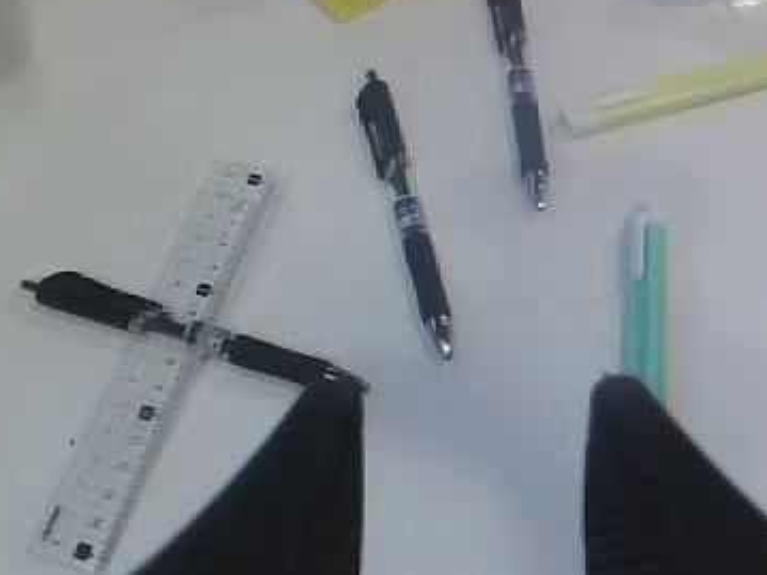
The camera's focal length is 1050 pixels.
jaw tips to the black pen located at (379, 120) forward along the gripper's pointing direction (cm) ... 33
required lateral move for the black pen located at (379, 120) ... left
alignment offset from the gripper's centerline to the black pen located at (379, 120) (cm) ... 4 to the left, 7 down
